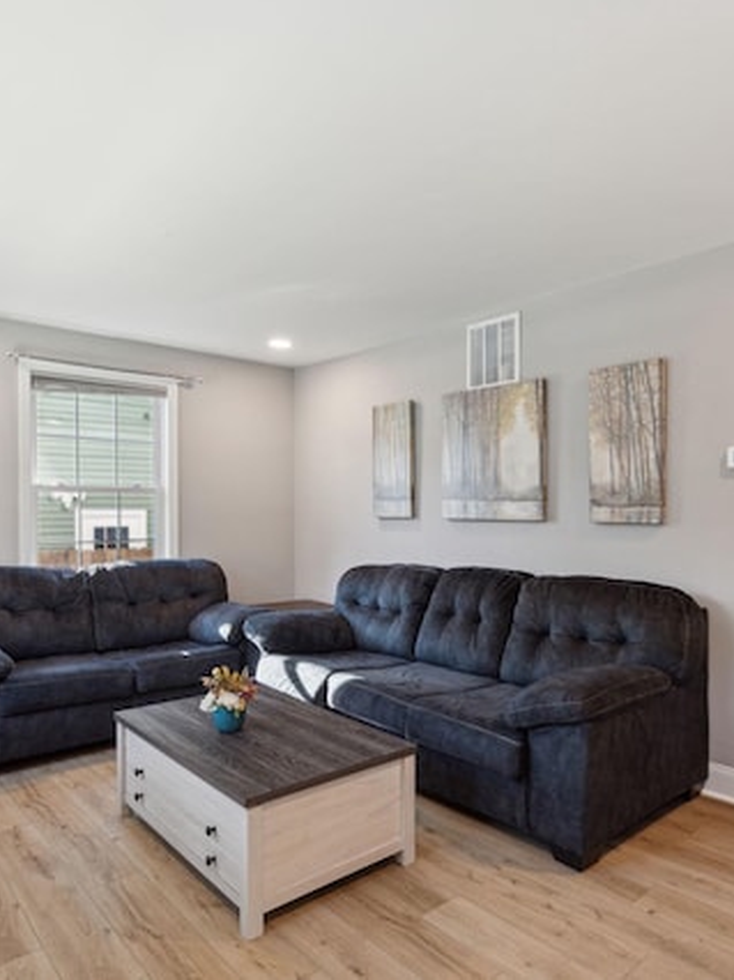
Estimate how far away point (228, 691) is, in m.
2.629
